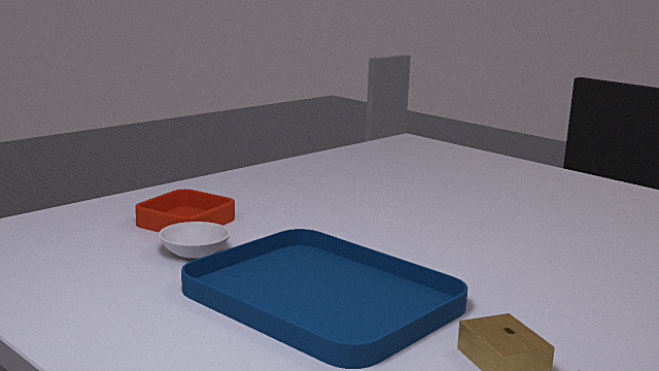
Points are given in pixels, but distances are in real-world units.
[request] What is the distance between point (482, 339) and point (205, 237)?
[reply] 38 cm
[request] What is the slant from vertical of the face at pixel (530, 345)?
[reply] 88°
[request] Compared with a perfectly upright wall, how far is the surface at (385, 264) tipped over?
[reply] 0°
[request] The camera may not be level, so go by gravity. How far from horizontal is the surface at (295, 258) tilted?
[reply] 0°
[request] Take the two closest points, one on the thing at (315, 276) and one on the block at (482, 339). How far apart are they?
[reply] 3 cm
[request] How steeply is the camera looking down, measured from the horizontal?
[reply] 16°
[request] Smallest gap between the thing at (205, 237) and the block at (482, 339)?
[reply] 30 cm
